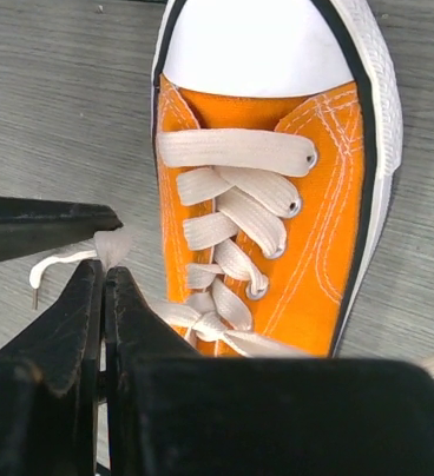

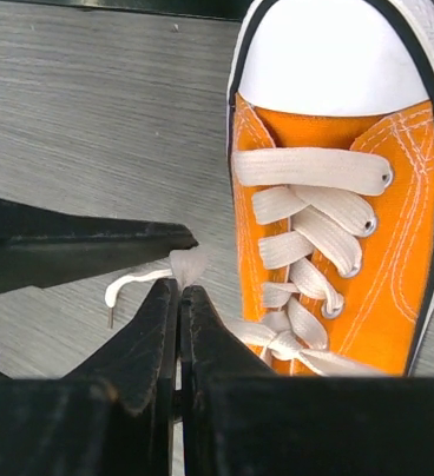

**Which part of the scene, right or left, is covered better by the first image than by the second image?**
Right

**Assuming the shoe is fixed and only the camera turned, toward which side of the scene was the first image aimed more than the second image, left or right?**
Right

